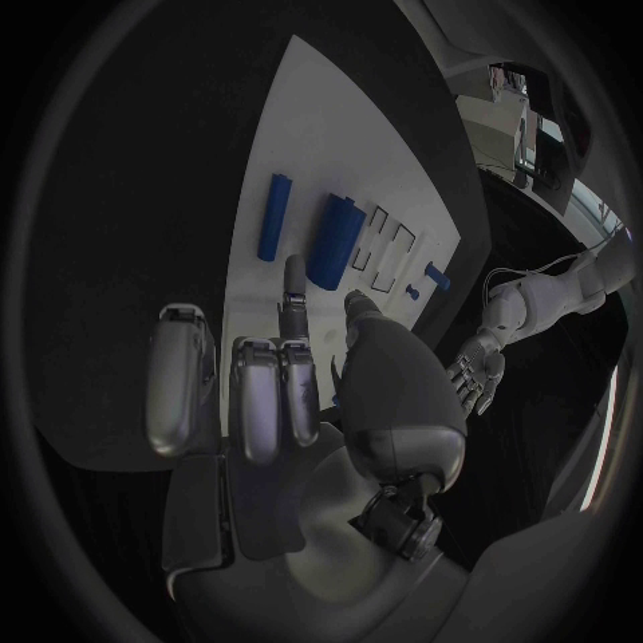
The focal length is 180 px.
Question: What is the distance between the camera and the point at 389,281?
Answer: It's about 210 mm away.

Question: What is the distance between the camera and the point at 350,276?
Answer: It's about 197 mm away.

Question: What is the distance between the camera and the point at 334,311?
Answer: It's about 205 mm away.

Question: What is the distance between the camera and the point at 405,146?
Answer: It's about 137 mm away.

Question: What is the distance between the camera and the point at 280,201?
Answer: It's about 107 mm away.

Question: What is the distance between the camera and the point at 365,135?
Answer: It's about 116 mm away.

